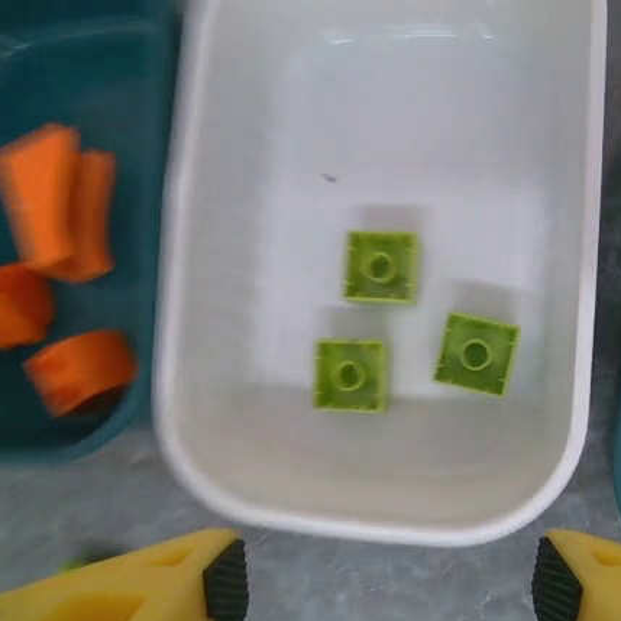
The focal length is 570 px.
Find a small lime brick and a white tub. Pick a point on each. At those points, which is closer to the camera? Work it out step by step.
Small lime brick: at (476, 353), depth ~ 24.6 cm
White tub: at (437, 119), depth ~ 27.7 cm
Depths: 24.6 < 27.7
Answer: small lime brick
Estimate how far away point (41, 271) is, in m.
0.30
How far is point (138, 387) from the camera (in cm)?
22.3
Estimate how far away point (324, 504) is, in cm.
22.4
